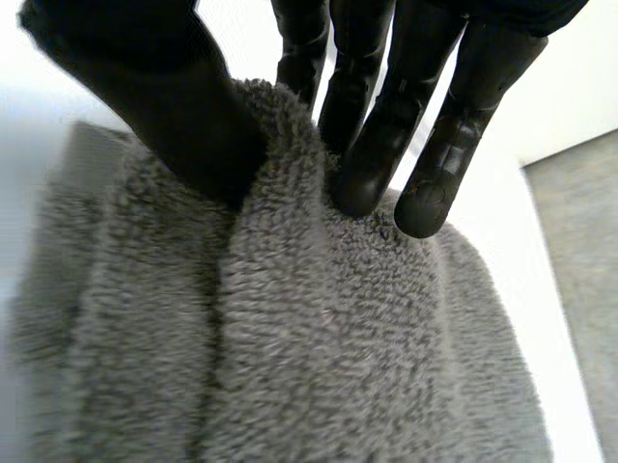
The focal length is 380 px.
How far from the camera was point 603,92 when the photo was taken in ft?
2.15

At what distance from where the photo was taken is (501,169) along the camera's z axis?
67.2 centimetres

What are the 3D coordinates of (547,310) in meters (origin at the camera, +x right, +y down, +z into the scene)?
(0.363, 0.123, 0.568)

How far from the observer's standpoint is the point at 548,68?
630 millimetres

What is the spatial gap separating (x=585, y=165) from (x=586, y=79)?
0.579 feet

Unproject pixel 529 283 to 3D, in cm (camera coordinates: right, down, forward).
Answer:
(32.7, 8.0, 55.1)

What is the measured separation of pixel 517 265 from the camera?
54.0 cm

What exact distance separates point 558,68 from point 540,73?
0.03m

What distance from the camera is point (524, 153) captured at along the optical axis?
2.590ft

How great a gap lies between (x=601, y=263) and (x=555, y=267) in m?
0.07

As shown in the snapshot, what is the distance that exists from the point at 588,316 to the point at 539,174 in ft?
1.06

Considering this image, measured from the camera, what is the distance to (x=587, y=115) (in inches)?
27.48

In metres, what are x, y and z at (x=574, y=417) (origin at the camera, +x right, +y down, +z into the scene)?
(0.343, 0.242, 0.481)

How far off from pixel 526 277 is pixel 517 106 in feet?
1.11

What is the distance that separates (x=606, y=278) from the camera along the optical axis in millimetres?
620

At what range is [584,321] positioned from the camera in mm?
612

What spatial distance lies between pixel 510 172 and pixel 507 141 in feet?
0.29

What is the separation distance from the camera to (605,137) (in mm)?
736
